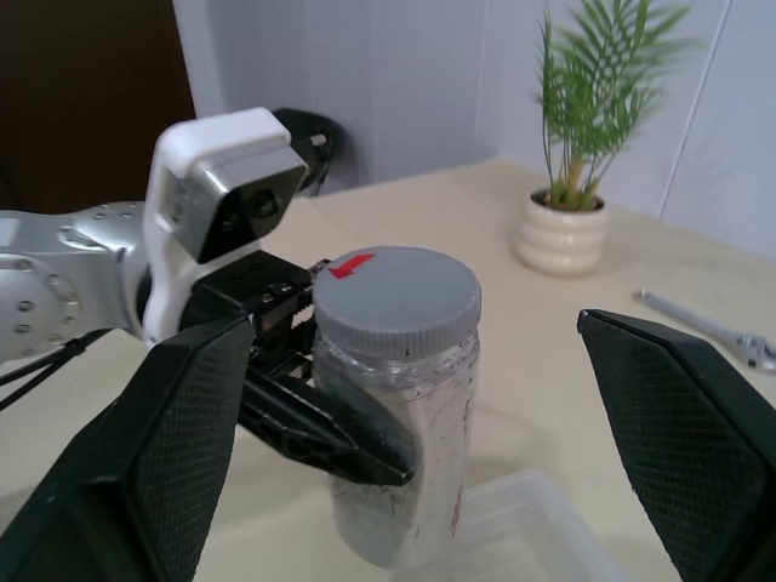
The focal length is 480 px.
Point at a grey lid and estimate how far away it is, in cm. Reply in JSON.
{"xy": [405, 302], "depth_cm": 13.3}
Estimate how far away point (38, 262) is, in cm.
20.1
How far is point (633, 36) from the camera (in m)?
0.408
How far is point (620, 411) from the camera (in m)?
0.088
